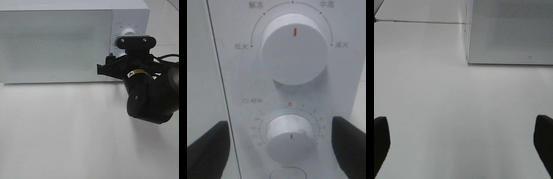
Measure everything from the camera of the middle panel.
1. I want to point straight at the power knob at column 293, row 48. In my camera view, up or down?
up
